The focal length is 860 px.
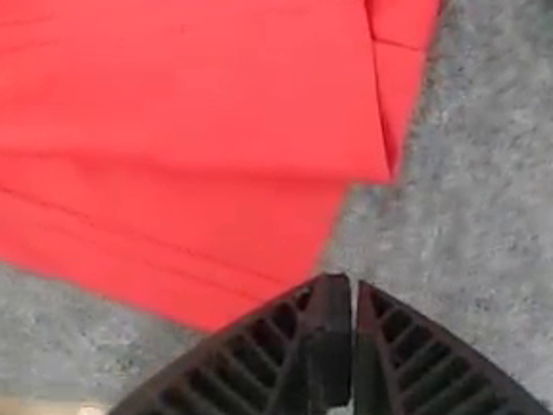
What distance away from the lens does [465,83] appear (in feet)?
0.74

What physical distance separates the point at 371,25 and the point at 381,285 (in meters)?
0.07

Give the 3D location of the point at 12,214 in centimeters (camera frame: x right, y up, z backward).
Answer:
(-6.3, -0.1, -22.2)

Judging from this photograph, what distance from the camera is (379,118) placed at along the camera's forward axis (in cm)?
21.8

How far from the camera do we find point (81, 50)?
21.4cm

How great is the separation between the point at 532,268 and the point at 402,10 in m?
0.08

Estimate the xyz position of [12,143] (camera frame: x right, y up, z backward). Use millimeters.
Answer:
(-61, 15, -213)

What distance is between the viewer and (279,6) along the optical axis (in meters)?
0.22

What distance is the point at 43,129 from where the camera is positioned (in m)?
0.21

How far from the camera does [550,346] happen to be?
23.9cm

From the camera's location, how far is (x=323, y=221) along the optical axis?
0.733ft

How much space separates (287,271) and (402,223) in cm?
3.4

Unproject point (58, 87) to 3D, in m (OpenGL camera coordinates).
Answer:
(-0.051, 0.028, -0.213)

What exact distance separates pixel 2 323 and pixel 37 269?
1.7 cm

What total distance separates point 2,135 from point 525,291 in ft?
0.46

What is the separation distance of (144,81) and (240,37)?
0.084 ft

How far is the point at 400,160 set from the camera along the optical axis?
0.746 ft

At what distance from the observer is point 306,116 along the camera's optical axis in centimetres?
21.8
